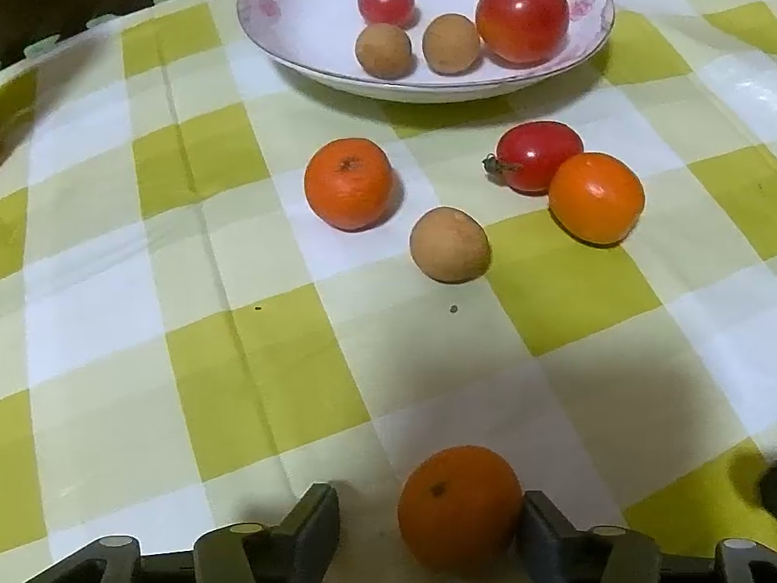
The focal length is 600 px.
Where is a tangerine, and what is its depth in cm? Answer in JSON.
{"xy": [462, 502], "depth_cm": 13.9}
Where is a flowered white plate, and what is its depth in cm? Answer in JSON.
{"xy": [297, 5], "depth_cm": 27.2}
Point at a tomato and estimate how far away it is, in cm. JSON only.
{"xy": [520, 16], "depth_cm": 22.9}
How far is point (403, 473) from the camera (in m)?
0.177
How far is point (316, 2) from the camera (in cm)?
27.8
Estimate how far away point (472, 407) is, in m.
0.189
